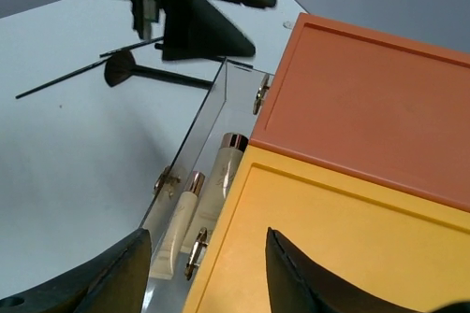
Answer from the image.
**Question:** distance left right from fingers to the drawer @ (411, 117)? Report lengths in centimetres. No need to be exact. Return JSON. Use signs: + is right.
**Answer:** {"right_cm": 15}

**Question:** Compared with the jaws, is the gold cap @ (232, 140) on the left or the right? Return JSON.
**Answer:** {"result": "right"}

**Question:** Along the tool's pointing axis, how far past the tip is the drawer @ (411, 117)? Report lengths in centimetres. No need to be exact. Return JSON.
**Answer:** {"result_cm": 15}

